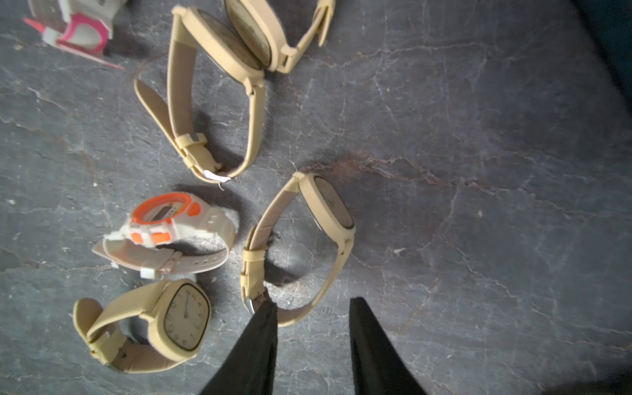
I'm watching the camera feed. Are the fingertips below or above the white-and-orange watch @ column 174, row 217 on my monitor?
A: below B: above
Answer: A
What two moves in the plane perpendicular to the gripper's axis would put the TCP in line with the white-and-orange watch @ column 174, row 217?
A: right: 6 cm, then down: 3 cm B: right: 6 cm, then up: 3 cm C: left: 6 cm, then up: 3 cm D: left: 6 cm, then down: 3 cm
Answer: C
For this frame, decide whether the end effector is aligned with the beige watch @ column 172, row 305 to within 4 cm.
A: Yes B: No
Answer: B
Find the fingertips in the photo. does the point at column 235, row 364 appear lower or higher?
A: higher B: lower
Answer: B
